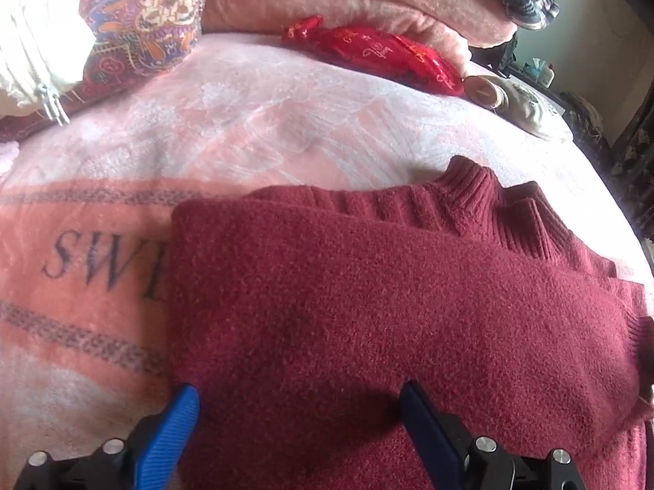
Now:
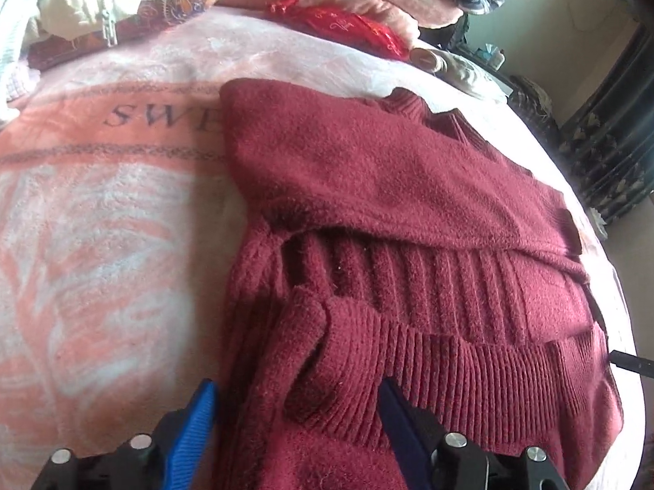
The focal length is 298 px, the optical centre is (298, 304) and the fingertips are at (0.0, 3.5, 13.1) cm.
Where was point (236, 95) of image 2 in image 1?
[182, 248]
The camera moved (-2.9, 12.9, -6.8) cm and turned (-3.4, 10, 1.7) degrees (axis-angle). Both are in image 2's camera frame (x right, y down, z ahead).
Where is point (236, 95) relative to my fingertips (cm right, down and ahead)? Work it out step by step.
Match in image 1: (182, 248)
Lens distortion: too large to triangulate
Depth ≈ 18.9 cm
Right of the camera ≈ -4.9 cm
Down from the camera ≈ -16.4 cm
From the fingertips = (right, down, depth) - fingertips = (-4.9, -16.4, 18.9) - (0.0, 3.5, 13.1) = (-4.9, -19.9, 5.8) cm
Between the fingers? no
